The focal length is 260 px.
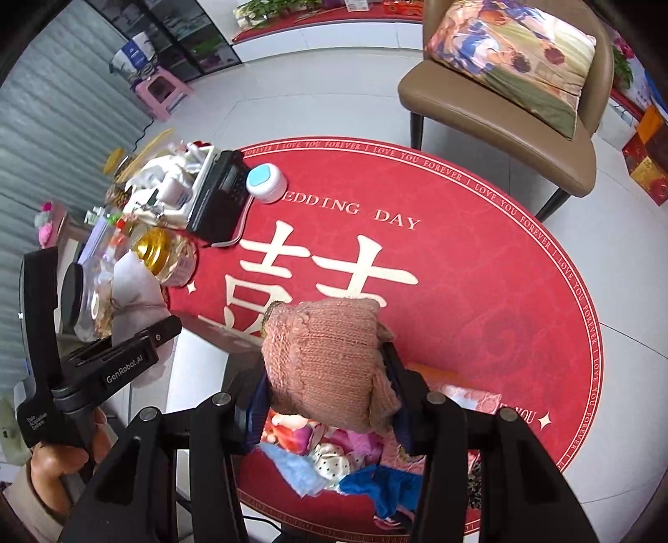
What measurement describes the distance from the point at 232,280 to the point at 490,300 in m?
0.401

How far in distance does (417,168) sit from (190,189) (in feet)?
1.217

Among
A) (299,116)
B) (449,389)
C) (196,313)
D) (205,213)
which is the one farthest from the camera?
(299,116)

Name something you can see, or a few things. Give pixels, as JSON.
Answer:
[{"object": "cushion", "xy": [509, 74]}]

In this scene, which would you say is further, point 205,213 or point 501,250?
point 205,213

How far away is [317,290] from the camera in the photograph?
0.371 m

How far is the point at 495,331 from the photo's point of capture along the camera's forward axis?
0.290m

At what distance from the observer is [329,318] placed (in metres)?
0.100

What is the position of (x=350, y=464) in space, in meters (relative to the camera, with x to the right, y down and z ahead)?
(0.027, 0.213, 0.252)

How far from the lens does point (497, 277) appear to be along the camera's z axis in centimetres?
30.3

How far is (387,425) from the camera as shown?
0.083m

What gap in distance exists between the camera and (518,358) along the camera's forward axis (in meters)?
0.272

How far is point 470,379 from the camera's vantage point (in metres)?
0.287

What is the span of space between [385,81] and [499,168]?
2.354ft

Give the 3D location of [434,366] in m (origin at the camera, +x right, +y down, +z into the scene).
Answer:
(0.141, 0.107, 0.306)

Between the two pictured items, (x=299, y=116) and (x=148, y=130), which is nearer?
(x=299, y=116)

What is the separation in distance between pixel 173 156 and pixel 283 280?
1.187ft

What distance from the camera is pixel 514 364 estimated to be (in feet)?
0.892
